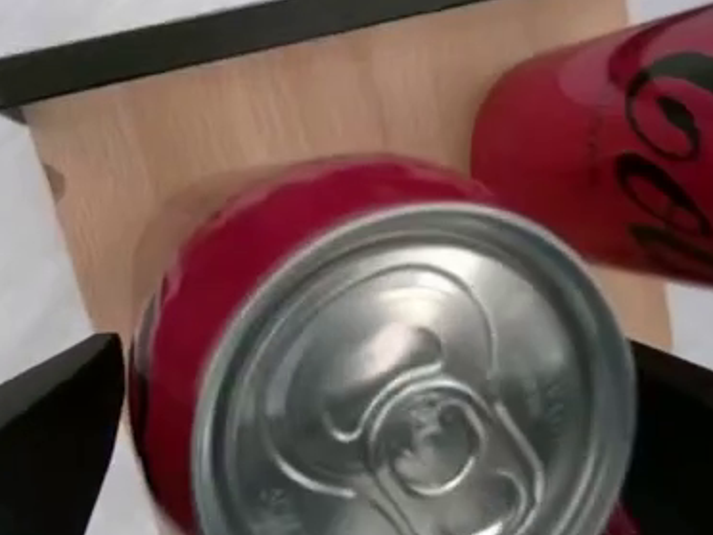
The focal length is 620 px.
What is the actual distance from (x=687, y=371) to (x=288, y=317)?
0.063 meters

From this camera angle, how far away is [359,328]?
73mm

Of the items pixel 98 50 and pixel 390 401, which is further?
pixel 98 50

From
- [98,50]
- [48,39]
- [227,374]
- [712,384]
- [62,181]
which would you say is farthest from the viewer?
[48,39]

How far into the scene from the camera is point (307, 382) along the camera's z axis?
0.073 m

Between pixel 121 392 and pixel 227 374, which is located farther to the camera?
pixel 121 392

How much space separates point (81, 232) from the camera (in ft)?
0.543

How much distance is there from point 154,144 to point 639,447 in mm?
137

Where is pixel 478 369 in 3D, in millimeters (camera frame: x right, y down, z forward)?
(15, 13, 79)

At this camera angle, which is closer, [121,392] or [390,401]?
[390,401]

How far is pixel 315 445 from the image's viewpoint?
0.243 feet

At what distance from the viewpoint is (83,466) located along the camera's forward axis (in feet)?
0.279

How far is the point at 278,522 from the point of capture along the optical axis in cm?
7.4

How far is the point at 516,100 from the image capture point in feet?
0.616

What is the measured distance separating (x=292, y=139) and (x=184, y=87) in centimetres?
3.4

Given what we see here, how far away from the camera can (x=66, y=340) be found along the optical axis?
1.001ft

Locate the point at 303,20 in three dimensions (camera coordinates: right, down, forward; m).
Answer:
(-0.013, -0.060, 0.149)

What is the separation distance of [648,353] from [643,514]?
0.024 metres

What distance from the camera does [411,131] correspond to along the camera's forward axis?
0.197 m

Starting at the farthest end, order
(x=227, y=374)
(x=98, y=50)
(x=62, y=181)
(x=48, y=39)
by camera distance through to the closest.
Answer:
(x=48, y=39) > (x=62, y=181) > (x=98, y=50) > (x=227, y=374)

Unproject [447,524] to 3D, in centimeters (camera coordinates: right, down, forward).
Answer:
(1.1, 3.2, 7.9)

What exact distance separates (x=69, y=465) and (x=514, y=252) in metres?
0.065
